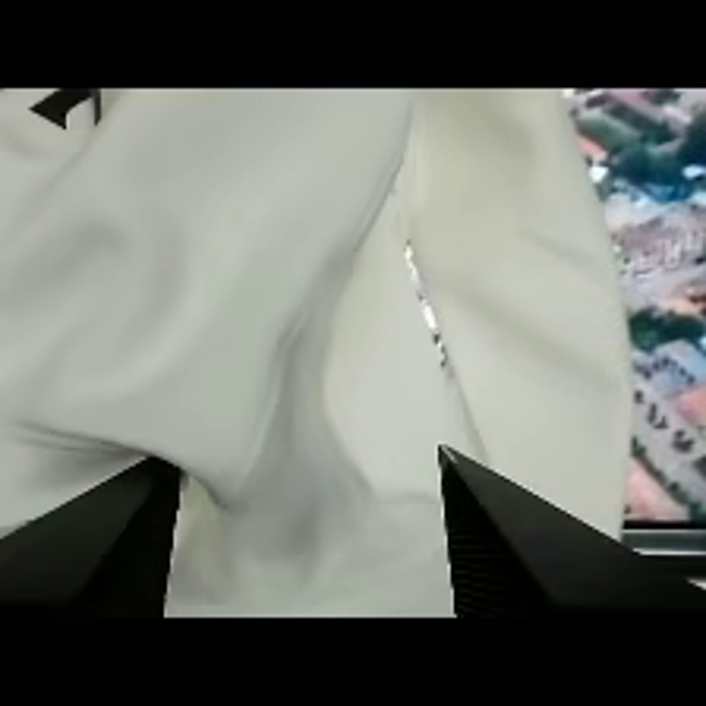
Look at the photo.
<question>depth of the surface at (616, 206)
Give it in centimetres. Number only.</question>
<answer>29.1</answer>
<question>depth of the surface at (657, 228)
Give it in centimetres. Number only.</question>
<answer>29.0</answer>
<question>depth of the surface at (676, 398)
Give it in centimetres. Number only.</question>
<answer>30.1</answer>
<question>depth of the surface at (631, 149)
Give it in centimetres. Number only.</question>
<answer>28.7</answer>
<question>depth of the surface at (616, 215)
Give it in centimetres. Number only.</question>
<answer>29.1</answer>
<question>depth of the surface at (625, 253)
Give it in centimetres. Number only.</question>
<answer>29.3</answer>
